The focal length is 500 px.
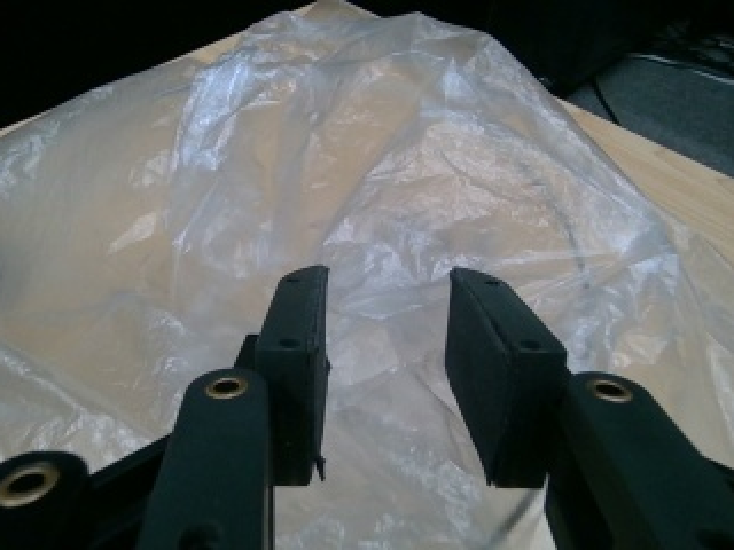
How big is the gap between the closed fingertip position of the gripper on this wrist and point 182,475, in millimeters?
68

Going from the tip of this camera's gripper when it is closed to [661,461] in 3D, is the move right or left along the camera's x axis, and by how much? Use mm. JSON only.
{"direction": "right", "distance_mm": 28}

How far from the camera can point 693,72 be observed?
1.656m

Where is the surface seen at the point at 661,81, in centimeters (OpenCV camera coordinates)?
(94.0, -62.1, 162.5)

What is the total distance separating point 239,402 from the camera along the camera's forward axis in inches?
2.50

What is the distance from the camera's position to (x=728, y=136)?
143.6 cm

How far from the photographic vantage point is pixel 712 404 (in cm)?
25.7

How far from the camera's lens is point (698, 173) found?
370mm

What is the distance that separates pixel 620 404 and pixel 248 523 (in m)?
0.047

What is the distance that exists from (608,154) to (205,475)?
40.4cm

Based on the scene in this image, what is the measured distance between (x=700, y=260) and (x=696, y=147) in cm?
134.3

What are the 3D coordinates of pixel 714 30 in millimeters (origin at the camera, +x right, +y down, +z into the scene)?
(1224, -863, 1801)

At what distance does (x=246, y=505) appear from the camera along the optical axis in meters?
0.048

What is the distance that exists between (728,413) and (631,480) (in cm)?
25.8

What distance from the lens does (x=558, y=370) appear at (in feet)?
0.237

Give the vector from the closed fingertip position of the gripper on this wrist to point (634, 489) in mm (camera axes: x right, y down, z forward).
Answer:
(23, 15, -62)

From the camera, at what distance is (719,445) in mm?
244

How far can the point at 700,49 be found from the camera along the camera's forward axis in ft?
5.690

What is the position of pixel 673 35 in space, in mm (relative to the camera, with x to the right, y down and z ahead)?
(1074, -843, 1787)
